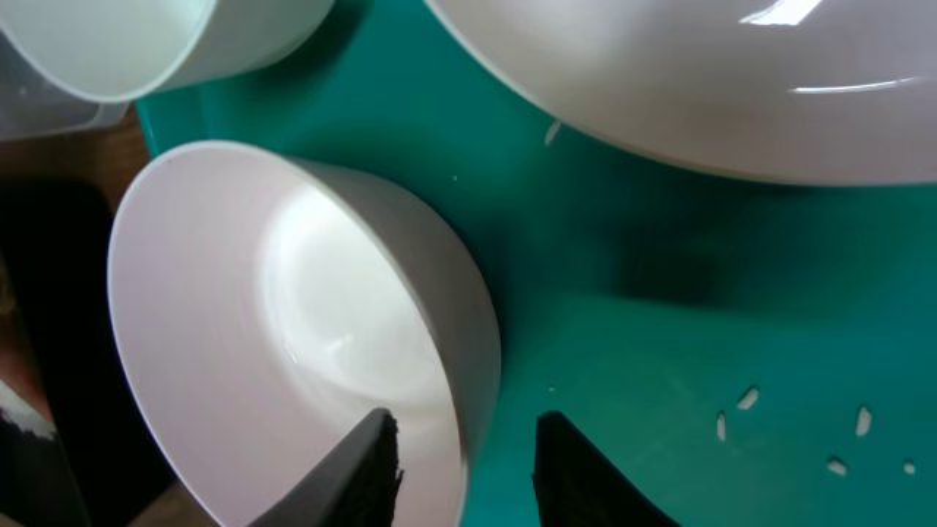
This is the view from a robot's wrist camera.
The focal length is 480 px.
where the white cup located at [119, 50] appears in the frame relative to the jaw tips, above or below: above
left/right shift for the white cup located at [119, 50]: left by 9.8 centimeters
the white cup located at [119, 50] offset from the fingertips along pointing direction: 7.4 centimeters
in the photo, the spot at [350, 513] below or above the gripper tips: below
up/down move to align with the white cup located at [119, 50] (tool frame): up by 7.0 centimeters
